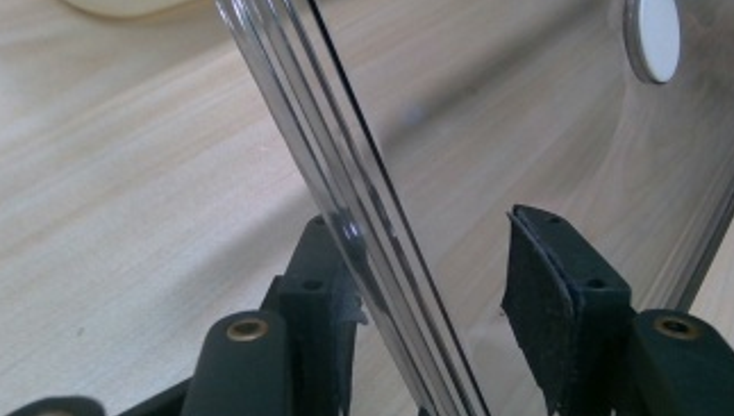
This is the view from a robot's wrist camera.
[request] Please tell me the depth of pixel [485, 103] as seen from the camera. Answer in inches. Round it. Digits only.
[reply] 9
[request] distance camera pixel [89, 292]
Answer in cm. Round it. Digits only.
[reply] 14
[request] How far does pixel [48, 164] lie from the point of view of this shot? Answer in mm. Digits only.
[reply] 151
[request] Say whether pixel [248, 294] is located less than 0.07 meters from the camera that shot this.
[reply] no
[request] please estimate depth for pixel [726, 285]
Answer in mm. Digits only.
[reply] 206
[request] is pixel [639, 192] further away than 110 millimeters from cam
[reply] yes
